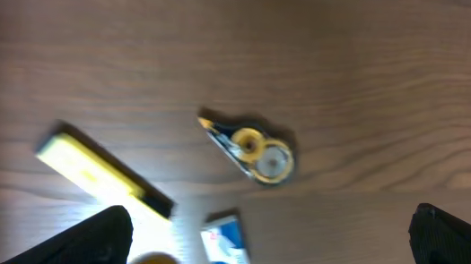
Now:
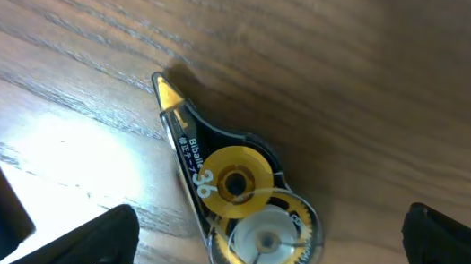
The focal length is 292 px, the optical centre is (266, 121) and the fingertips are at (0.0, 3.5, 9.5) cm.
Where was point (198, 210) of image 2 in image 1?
[239, 162]
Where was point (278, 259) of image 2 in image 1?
[281, 169]
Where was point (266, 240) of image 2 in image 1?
[272, 163]
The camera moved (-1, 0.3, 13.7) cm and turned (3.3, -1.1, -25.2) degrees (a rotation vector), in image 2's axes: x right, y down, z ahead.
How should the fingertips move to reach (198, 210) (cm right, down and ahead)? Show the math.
Same point in image 1: (239, 162)
Lens distortion: small
Corrected for the turn = (239, 162) rotated by (-3.3, 1.1, 25.2) degrees = (226, 164)
Disparity in y = 164 - 210 = -46 px
Pixels from centre = 164 - 121 = 43 px
Depth = (focal length * move down - pixels from centre * move ahead) / disparity = (292 * 0.3 - 43 * 13.7) / (-46) = (87.6 - 589.1) / (-46) = -501.5 / (-46) = 10.9 cm
Right of the camera = (x - centre x) * depth / focal length = (198 - 266) * 10.9 / 292 = -2.5 cm
Down from the camera = (y - centre y) * depth / focal length = (210 - 121) * 10.9 / 292 = 3.3 cm
Offset = (right, down, depth) - fingertips = (-2.5, 3.3, 10.9) - (0.0, 3.5, 9.5) = (-2.5, -0.2, 1.4) cm
Between the fingers? maybe
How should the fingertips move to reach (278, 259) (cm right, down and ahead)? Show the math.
Same point in image 1: (281, 169)
Lens distortion: small
Corrected for the turn = (281, 169) rotated by (-3.3, 1.1, 25.2) degrees = (261, 189)
Disparity in y = 189 - 259 = -70 px
Pixels from centre = 189 - 121 = 68 px
Depth = (focal length * move down - pixels from centre * move ahead) / disparity = (292 * 0.3 - 68 * 13.7) / (-70) = (87.6 - 931.6) / (-70) = -844 / (-70) = 12.1 cm
Right of the camera = (x - centre x) * depth / focal length = (278 - 266) * 12.1 / 292 = 0.5 cm
Down from the camera = (y - centre y) * depth / focal length = (259 - 121) * 12.1 / 292 = 5.7 cm
Offset = (right, down, depth) - fingertips = (0.5, 5.7, 12.1) - (0.0, 3.5, 9.5) = (0.5, 2.2, 2.6) cm
Between the fingers? no
